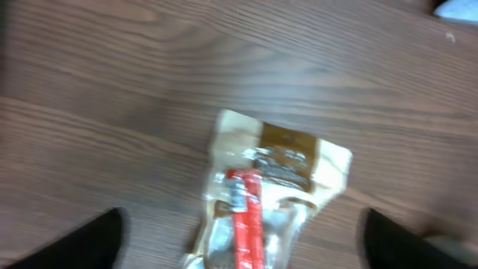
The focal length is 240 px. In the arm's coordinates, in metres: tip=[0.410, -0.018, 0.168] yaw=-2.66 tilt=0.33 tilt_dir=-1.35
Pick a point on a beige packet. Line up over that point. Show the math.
Beige packet: pixel (302, 164)
Where the gripper would land: (225, 146)
Error right in the image ≈ 0.081 m
Error up in the image ≈ -0.018 m
Image right, in the arm's axes = (cos(yaw), sin(yaw)) = (cos(-2.66), sin(-2.66)) = (-0.886, -0.463)
Image up, in the arm's axes = (-sin(yaw), cos(yaw)) = (0.463, -0.886)
Move = error right * image right + error up * image up = 0.081 * (-0.886, -0.463) + (-0.018) * (0.463, -0.886) = (-0.080, -0.022) m
New position = tip + move = (0.410, -0.018) + (-0.080, -0.022) = (0.330, -0.040) m
Distance to move = sqrt((-0.080)^2 + (-0.022)^2) = 0.083 m
Lined up already (within 0.02 m)? 0.083 >= 0.02, so no
